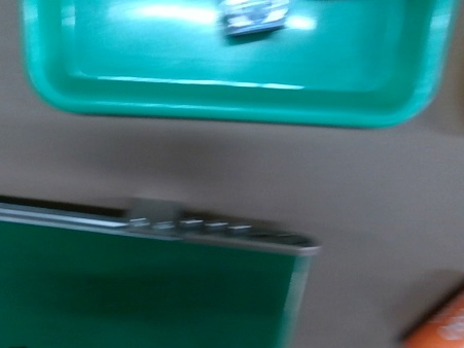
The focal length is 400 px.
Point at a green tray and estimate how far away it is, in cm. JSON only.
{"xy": [152, 91], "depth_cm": 26.2}
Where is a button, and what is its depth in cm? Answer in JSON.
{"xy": [255, 3], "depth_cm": 22.8}
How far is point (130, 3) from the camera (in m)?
0.255
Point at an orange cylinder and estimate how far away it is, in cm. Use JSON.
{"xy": [458, 336], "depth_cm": 28.8}
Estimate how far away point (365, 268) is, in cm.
30.7
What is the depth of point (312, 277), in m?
0.311
